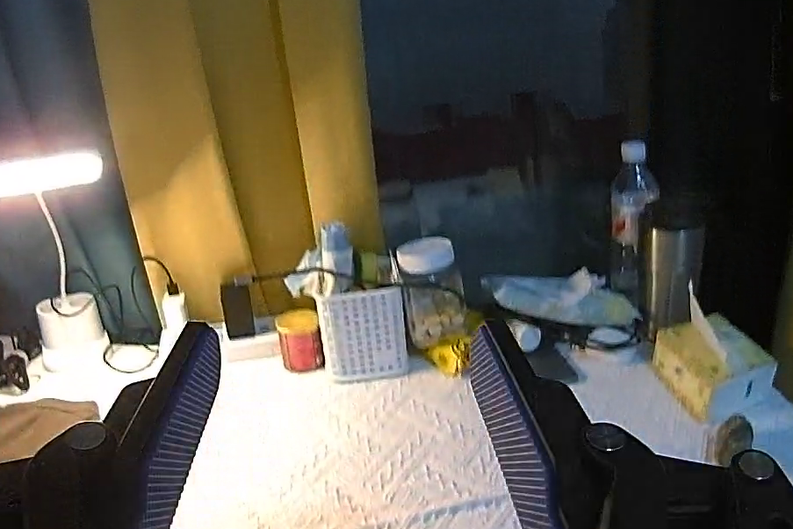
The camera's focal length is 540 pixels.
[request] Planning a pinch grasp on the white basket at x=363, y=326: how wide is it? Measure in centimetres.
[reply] Roughly 9.4 cm
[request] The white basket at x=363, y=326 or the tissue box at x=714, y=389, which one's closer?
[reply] The tissue box
